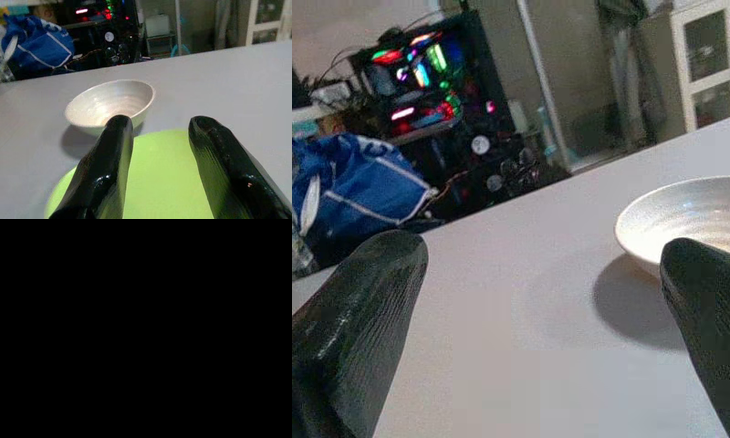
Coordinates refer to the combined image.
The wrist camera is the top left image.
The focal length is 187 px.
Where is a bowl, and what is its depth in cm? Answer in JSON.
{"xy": [110, 103], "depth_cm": 37.8}
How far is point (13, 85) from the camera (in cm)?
70.3
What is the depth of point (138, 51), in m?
0.920
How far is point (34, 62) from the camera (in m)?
0.819
